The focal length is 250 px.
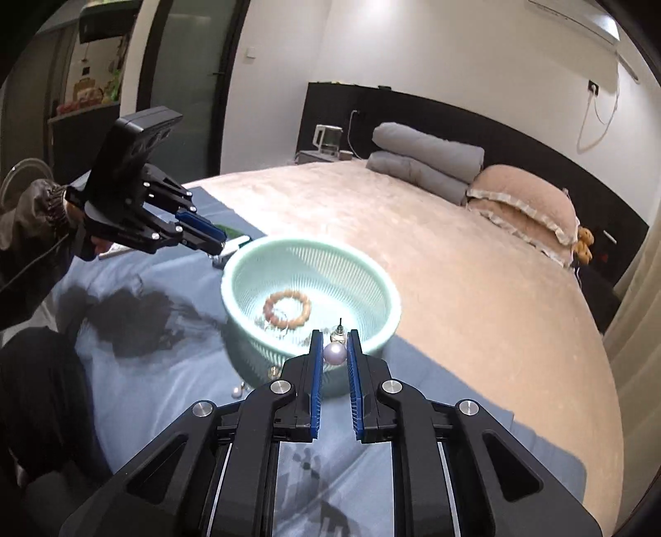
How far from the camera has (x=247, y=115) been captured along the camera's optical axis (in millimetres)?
1645

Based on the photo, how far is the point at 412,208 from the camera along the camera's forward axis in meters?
0.870

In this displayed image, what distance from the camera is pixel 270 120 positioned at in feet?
6.019

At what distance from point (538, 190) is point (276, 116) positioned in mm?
2017

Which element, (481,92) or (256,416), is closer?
(256,416)

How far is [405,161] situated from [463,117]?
61.1 centimetres

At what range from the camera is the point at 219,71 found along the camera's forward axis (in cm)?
124.1

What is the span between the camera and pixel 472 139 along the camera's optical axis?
1267 millimetres

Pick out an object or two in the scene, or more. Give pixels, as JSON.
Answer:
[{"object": "pearl earring", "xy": [334, 352]}, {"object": "tan bead bracelet", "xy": [286, 307]}, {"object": "mint green mesh basket", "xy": [384, 289]}]

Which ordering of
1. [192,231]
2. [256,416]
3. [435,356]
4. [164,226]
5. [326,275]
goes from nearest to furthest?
1. [256,416]
2. [164,226]
3. [192,231]
4. [435,356]
5. [326,275]

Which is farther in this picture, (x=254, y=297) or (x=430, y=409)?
(x=254, y=297)

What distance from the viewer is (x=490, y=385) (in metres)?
0.284

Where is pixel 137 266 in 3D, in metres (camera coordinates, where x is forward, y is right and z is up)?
(0.351, -0.336, 0.015)

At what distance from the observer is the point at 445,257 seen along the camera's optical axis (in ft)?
1.933

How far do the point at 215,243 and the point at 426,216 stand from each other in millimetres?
768

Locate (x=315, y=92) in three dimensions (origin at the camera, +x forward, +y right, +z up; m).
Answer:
(1.860, -0.128, 1.642)

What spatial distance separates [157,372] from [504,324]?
564mm

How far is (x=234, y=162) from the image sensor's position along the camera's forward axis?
1814mm
